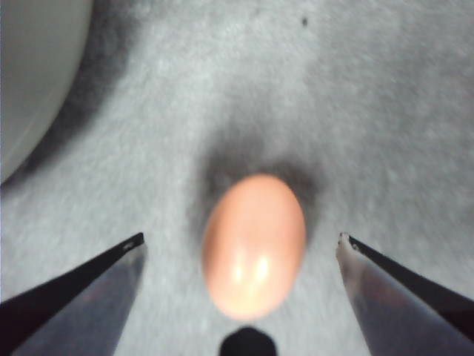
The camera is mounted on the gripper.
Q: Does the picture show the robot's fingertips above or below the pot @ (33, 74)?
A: below
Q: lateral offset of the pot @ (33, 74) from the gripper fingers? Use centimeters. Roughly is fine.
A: left: 8
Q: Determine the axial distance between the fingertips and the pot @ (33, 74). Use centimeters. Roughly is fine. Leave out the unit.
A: 2
